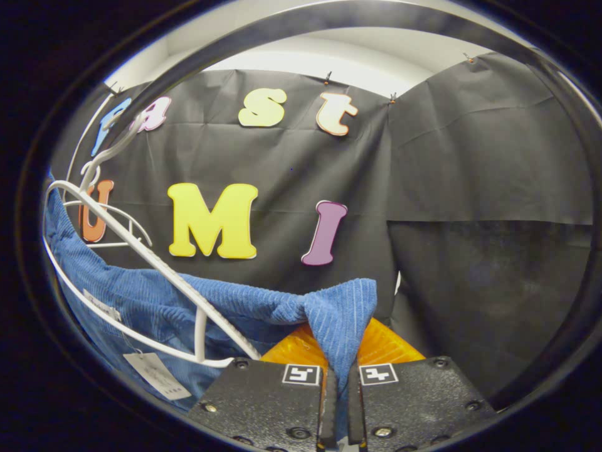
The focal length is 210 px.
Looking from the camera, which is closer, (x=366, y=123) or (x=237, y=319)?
(x=237, y=319)

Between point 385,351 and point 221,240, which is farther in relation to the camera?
point 221,240

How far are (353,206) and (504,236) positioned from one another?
55.7 cm

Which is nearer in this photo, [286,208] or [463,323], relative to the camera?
[463,323]

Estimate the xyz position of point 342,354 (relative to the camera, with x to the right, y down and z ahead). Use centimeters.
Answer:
(1.6, 7.0, 7.6)

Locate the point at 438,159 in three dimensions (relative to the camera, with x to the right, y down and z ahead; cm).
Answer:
(44.7, -26.4, 51.9)

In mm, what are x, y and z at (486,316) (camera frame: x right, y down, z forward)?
(449, 262, 285)

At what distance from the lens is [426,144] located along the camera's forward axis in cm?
57.4

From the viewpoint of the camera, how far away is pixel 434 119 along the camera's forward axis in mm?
528

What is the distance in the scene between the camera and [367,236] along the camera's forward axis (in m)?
0.736

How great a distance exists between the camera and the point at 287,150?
694mm

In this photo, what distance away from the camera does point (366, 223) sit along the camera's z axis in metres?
0.751

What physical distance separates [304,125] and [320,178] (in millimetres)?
262

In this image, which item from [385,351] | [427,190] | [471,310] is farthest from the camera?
[427,190]

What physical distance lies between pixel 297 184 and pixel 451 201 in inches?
20.61

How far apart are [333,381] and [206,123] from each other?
0.851 m

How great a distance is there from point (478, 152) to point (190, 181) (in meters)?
0.912

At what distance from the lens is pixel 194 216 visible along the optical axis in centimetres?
60.9

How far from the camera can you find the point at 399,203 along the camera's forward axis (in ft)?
2.275

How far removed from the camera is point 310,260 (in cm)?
70.5

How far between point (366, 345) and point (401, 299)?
2.305ft

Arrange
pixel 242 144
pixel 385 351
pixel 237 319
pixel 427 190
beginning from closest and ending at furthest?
pixel 385 351, pixel 237 319, pixel 427 190, pixel 242 144

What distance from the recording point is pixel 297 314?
108mm
